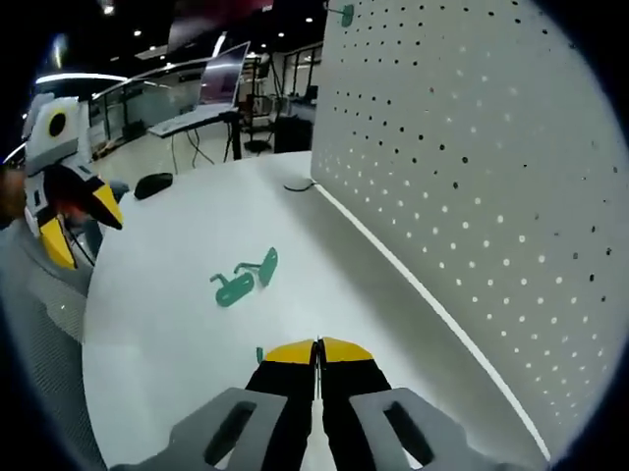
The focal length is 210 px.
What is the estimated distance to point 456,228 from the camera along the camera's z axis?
161 millimetres

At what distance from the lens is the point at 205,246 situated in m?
0.241

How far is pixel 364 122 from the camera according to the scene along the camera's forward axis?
0.733 feet

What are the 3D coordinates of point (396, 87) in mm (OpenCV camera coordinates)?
(83, -164, 162)

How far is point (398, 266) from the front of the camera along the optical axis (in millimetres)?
248

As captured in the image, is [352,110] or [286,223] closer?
[352,110]

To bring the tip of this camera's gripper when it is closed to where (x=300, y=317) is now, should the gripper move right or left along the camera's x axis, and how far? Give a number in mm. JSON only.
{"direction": "left", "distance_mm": 28}

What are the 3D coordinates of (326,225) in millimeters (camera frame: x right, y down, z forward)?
(13, -25, 296)

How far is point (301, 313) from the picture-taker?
19.0cm

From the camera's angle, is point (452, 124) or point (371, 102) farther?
point (371, 102)

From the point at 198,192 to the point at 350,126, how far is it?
0.294 m

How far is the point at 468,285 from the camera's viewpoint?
0.159m

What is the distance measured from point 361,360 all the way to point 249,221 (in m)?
0.255

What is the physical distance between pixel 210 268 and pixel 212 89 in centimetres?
73.6

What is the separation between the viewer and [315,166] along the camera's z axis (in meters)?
0.362

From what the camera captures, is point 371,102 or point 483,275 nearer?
point 483,275

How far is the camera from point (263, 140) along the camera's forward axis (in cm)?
307.3

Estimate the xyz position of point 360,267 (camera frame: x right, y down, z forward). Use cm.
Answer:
(5.0, 2.9, 24.2)

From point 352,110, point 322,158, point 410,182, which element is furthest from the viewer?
point 322,158

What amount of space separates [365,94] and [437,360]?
0.308m

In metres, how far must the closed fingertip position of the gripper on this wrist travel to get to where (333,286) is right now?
0.092

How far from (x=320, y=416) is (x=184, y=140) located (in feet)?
15.540

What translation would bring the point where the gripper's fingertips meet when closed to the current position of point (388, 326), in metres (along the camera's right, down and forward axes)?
(0.059, 0.028, 0.058)

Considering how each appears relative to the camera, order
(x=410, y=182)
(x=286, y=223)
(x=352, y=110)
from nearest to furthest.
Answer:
(x=410, y=182)
(x=352, y=110)
(x=286, y=223)

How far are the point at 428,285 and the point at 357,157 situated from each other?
18.4cm

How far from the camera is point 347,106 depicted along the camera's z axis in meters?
0.238

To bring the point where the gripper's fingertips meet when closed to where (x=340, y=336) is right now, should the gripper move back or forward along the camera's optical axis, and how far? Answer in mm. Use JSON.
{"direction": "forward", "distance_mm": 48}
